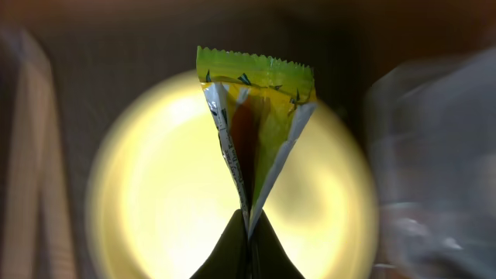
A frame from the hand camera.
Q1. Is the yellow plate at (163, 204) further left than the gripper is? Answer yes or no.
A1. yes

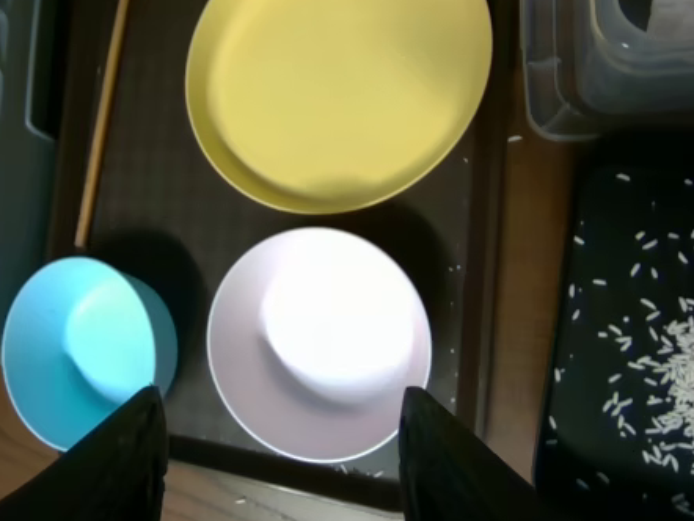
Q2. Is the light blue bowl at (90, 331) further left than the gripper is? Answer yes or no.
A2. yes

